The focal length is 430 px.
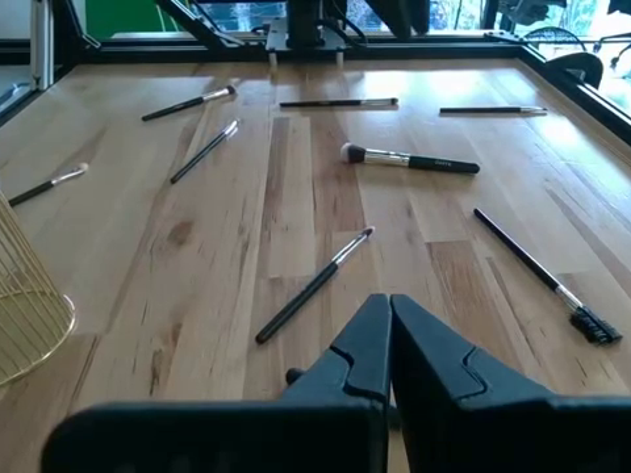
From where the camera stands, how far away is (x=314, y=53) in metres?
0.68

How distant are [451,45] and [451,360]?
2.470ft

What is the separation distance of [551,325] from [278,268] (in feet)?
0.64

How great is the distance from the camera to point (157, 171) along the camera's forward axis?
438mm

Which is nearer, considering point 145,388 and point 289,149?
point 145,388

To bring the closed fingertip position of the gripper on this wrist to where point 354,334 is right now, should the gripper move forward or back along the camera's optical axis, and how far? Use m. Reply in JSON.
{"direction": "back", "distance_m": 0.027}

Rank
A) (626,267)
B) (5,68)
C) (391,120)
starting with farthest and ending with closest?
(5,68) → (391,120) → (626,267)

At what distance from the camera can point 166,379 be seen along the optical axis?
0.837 ft

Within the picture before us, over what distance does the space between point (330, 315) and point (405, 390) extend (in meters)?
0.20

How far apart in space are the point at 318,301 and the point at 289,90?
15.55 inches

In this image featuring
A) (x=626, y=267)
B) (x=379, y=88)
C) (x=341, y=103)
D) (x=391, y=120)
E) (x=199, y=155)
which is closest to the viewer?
(x=626, y=267)

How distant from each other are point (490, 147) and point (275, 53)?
390mm

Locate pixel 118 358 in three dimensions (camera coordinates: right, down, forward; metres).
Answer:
(-0.118, 0.074, 0.268)

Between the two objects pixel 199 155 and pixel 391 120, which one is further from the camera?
pixel 391 120

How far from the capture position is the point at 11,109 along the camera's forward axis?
56.5cm

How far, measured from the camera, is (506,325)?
10.67 inches

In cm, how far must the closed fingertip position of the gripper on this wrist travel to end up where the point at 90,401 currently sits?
21.4

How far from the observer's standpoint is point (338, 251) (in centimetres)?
33.5

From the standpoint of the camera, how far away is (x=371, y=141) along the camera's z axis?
1.565 ft

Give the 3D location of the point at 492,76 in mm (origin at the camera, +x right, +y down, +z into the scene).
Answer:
(272, -246, 630)

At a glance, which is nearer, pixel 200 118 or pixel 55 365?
pixel 55 365

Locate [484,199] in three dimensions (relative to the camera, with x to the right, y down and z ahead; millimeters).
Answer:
(157, -35, 383)

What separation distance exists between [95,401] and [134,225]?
0.16 meters

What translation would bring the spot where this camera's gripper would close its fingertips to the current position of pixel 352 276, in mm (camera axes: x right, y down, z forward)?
(8, 11, 206)

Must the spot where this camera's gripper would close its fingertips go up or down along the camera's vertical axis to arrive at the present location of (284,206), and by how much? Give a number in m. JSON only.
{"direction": "up", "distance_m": 0.045}

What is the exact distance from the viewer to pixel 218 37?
68.6 centimetres

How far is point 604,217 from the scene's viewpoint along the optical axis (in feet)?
1.16
